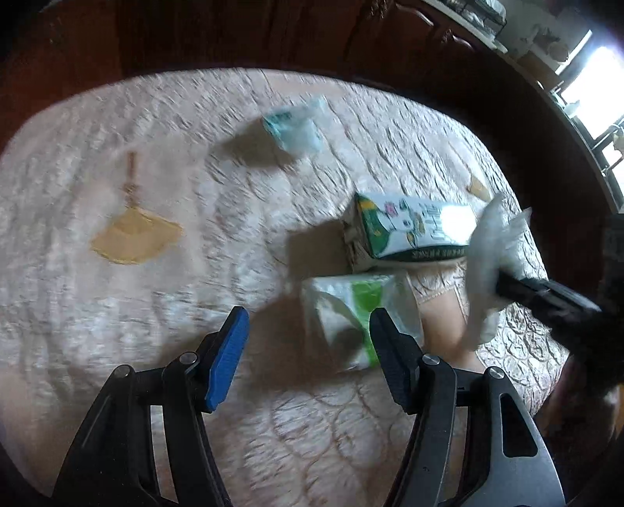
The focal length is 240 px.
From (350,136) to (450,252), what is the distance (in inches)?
5.85

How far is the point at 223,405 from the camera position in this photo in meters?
0.113

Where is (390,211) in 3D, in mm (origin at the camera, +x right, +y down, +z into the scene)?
(53, -29, 150)

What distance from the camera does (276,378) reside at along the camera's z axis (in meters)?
0.128

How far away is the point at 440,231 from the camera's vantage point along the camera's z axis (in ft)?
0.505

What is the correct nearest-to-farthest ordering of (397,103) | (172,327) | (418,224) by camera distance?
(172,327) → (418,224) → (397,103)

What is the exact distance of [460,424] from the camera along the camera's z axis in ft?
0.440

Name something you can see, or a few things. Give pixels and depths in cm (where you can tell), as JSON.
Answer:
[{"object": "pale quilted tablecloth", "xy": [163, 296], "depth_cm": 12.8}, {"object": "bright window", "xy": [592, 85]}, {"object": "milk carton", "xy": [410, 230], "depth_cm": 14.7}]

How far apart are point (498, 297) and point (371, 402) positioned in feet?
0.356

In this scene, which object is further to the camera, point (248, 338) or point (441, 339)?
point (441, 339)

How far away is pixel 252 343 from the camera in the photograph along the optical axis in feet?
0.436

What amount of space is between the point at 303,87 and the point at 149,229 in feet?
0.759

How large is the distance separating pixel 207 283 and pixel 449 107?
1.855 m

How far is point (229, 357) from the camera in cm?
8.6

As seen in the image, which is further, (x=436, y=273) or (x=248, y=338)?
(x=436, y=273)

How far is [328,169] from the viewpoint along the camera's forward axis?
0.643 ft

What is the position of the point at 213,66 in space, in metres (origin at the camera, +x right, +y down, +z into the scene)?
(-0.468, -0.932, 0.835)

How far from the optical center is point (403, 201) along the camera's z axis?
15.7 cm
